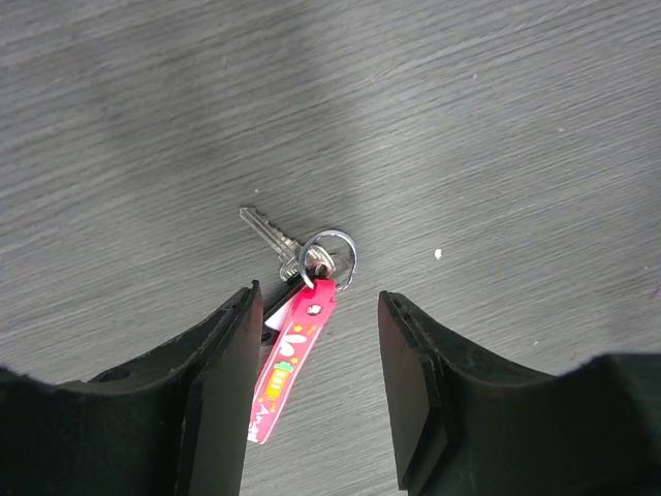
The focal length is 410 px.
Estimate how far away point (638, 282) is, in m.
0.239
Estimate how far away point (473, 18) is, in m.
0.164
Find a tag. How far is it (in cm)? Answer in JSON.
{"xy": [313, 305], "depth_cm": 19.2}
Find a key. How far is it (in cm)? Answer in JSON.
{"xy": [287, 248], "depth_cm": 19.1}
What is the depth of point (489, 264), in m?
0.215
